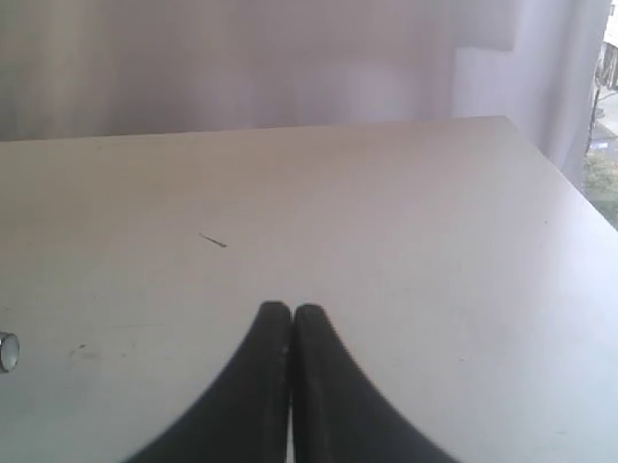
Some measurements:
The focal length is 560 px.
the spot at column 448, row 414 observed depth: 361 millimeters
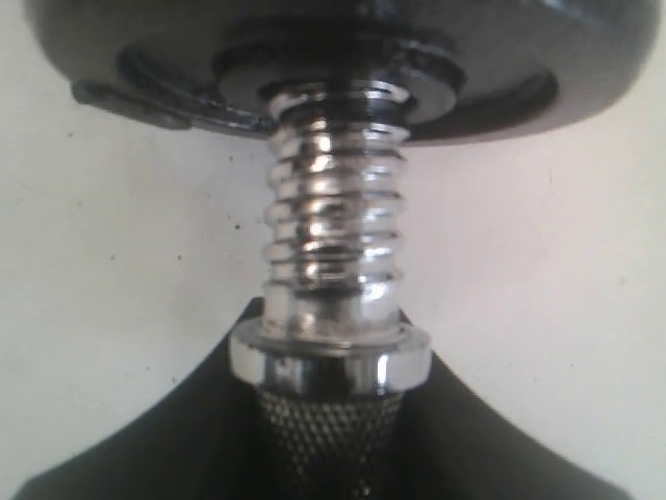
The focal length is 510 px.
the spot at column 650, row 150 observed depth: 247 millimeters
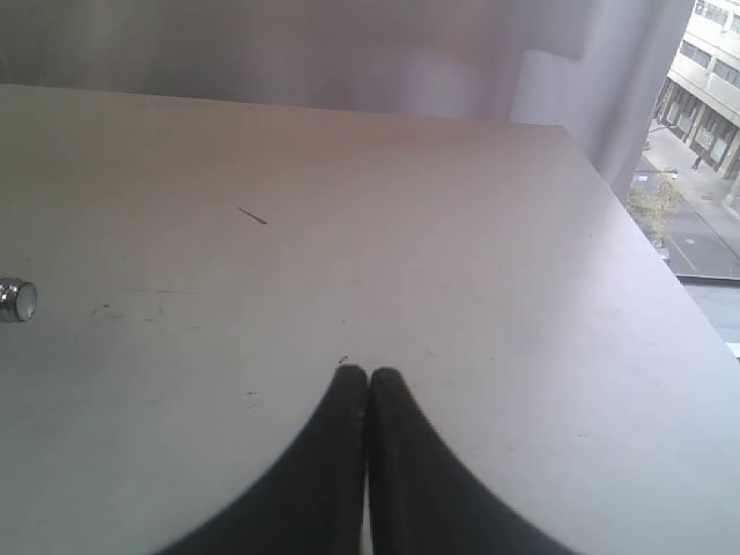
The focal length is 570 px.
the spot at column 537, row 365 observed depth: 392 millimeters
